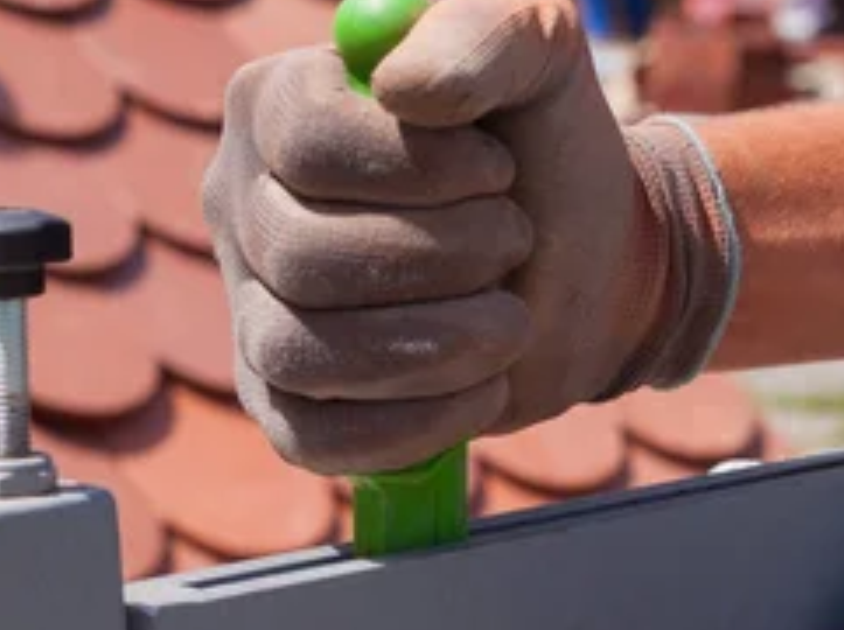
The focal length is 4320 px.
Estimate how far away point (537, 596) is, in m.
1.049
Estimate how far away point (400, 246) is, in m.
1.009
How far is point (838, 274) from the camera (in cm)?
118.5
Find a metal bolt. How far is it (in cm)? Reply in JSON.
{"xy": [8, 348], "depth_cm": 97.1}
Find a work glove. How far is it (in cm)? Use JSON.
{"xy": [457, 236], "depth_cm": 101.5}
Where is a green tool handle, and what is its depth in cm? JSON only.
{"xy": [446, 474], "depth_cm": 104.4}
